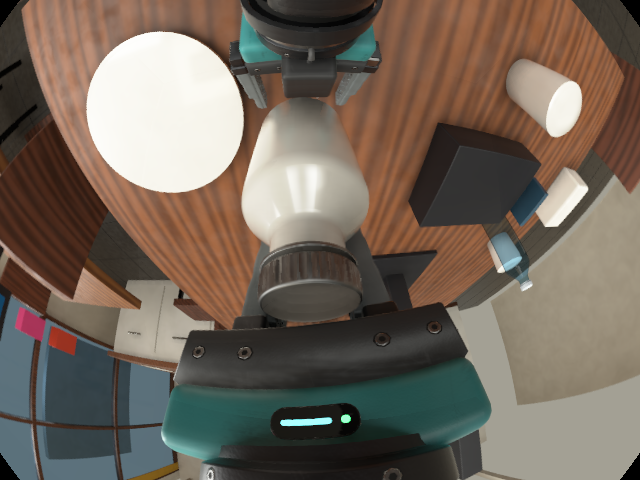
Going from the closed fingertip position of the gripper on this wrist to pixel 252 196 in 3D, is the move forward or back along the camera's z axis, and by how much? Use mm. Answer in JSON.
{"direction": "back", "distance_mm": 84}

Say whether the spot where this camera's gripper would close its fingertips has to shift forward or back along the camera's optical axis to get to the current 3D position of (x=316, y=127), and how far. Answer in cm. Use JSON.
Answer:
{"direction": "back", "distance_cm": 7.4}

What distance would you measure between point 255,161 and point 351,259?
0.055m

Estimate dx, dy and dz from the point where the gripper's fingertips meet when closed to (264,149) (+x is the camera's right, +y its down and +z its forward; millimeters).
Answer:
(-16, -20, -78)

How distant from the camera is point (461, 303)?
14.825 feet

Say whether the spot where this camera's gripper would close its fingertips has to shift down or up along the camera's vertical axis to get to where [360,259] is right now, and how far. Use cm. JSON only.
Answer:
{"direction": "down", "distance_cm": 2.6}

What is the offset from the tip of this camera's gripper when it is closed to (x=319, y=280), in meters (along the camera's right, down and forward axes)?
(0.007, 0.028, -0.108)

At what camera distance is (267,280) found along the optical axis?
0.210ft

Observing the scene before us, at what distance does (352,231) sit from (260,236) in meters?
0.038

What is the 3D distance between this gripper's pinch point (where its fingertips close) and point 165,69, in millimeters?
253

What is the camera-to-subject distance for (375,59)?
12.8cm

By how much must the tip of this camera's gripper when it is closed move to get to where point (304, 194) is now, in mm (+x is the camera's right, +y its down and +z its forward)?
(1, 2, -90)

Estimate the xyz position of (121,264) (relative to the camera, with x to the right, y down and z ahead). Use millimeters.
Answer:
(-2200, 271, 1895)

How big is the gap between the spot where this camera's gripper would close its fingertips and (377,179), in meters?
0.264

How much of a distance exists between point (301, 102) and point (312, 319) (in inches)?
4.43

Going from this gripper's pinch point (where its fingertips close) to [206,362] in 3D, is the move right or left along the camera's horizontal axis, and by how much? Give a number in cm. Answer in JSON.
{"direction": "left", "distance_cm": 2.5}

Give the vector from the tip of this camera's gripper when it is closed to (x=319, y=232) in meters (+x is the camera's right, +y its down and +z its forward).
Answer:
(0.007, 0.015, -0.093)

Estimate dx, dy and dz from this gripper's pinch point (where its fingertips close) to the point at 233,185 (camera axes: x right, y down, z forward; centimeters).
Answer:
(-14.0, -7.5, 20.0)

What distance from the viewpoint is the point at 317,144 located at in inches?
3.26

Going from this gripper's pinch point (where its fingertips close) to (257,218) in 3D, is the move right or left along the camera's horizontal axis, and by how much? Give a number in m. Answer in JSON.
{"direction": "left", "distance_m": 0.017}
